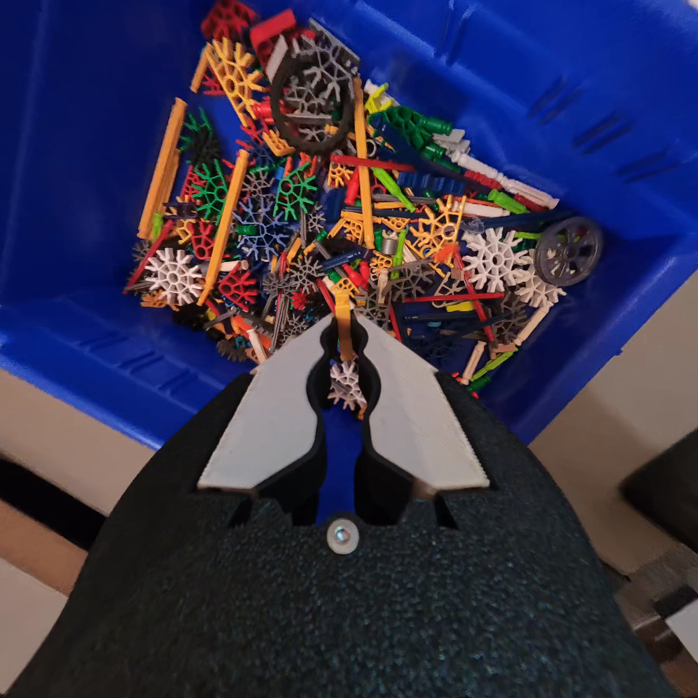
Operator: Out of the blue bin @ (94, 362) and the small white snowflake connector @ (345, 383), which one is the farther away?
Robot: The small white snowflake connector.
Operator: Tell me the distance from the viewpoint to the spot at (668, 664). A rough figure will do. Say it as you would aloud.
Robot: One hundred twenty-three centimetres.
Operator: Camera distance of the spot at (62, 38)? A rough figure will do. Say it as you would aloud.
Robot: Twelve centimetres.
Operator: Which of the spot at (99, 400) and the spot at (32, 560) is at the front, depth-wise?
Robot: The spot at (99, 400).
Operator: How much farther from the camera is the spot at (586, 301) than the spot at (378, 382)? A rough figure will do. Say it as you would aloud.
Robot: Seven centimetres.
